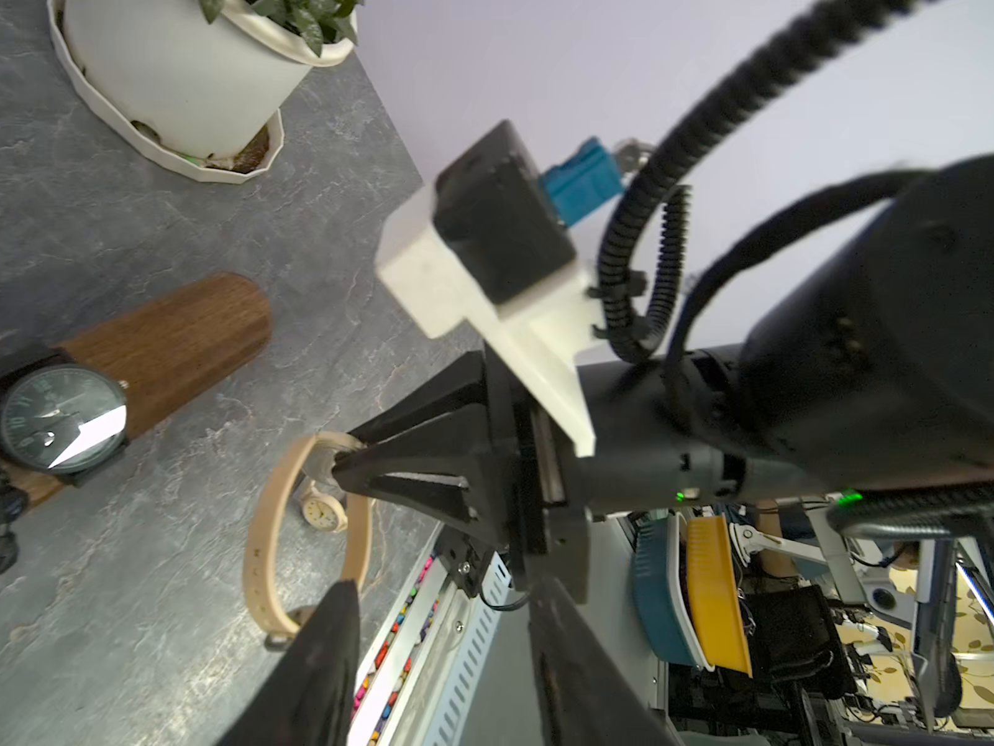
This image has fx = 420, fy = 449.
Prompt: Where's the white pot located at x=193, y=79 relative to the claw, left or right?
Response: Left.

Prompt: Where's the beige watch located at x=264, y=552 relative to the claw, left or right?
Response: Left.

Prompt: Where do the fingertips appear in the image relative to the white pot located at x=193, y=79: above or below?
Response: Below.

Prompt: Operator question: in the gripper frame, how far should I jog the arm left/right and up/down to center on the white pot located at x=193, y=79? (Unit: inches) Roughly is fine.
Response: 6 inches to the left, 5 inches up.

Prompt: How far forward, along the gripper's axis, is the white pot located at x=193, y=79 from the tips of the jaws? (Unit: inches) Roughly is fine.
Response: Approximately 10 inches.

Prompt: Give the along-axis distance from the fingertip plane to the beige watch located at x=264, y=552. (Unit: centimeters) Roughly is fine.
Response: Approximately 4 centimeters.

